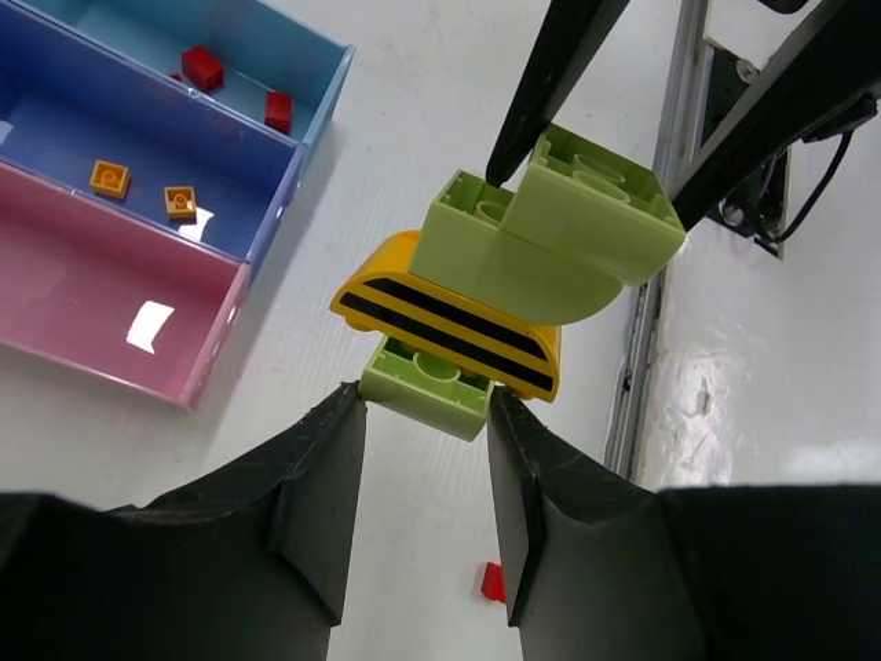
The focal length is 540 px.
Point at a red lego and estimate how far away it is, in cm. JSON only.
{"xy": [203, 68], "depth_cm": 33.2}
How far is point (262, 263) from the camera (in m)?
0.34
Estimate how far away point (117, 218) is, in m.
0.25
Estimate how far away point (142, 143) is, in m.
0.32
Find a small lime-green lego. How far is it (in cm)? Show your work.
Location: (417, 384)
Endpoints: (368, 364), (487, 413)
Size in the image = sqrt((487 - 368)**2 + (413 - 364)**2) = 129 px
Physical size ~ 3.1 cm
Depth = focal length * physical size / size in the image = 540 * 3.1 / 129 = 13.0 cm
